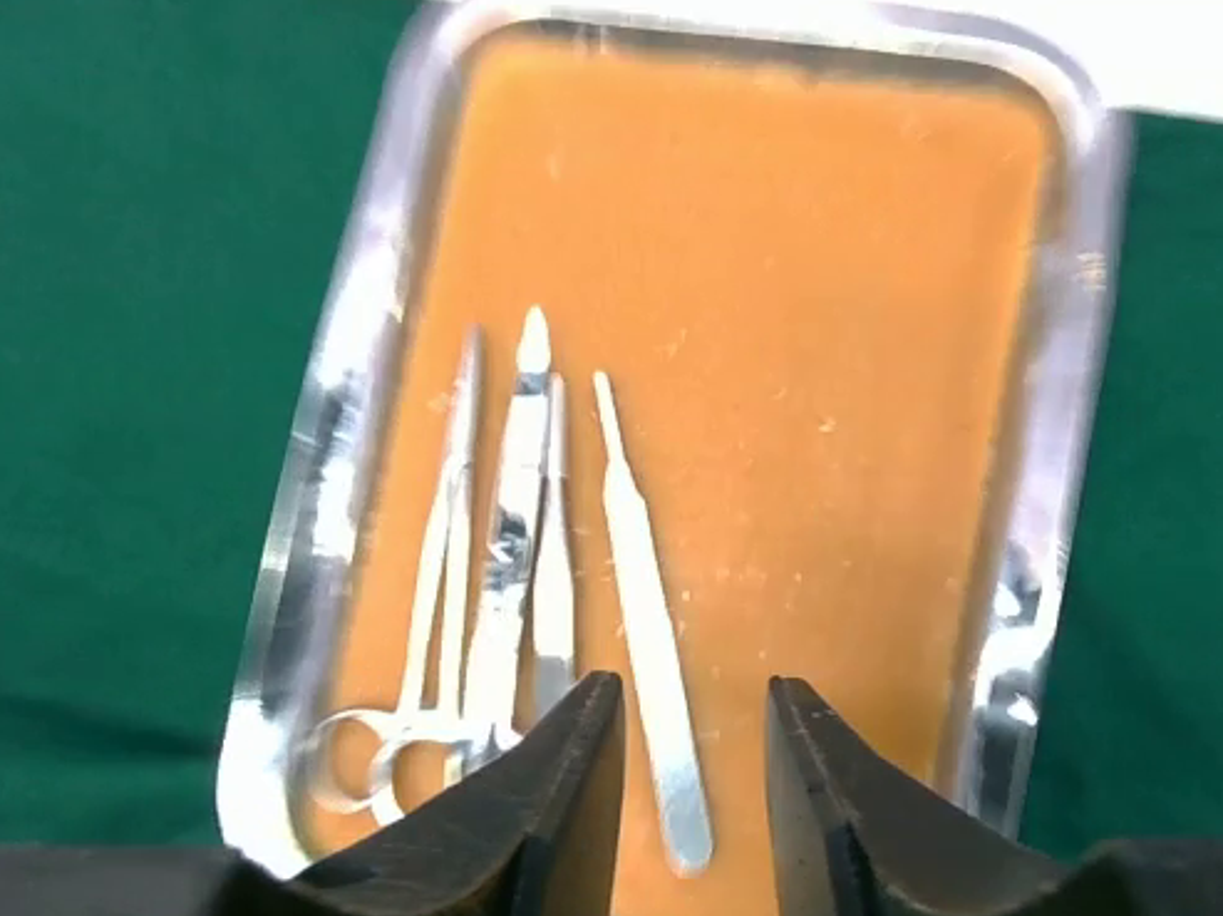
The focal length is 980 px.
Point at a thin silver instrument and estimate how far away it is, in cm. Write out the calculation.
Location: (646, 621)
Opposite edges: (600, 372), (695, 872)
Size in pixels = sqrt((695 - 600)^2 + (872 - 372)^2) = 509 px
Physical size ≈ 12.7 cm
Distance = focal length * physical size / size in pixels = 980 * 12.7 / 509 = 24.5 cm
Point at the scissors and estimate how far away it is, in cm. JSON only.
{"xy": [410, 723], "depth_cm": 24.7}
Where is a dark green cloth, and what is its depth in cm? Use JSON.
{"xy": [135, 140], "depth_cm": 27.7}
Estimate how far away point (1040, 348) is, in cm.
23.6
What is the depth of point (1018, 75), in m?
0.244
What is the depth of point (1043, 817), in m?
0.231
